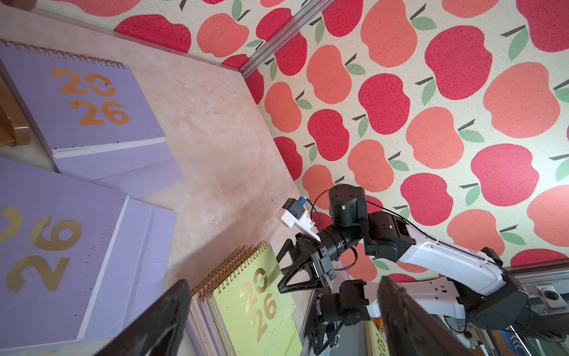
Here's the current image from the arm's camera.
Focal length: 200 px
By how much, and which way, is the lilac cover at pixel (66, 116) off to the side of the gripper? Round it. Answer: 27 centimetres to the left.
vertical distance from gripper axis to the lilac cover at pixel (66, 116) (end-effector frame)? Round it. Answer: 4 centimetres up.
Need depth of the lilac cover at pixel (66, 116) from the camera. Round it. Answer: ~25 centimetres.
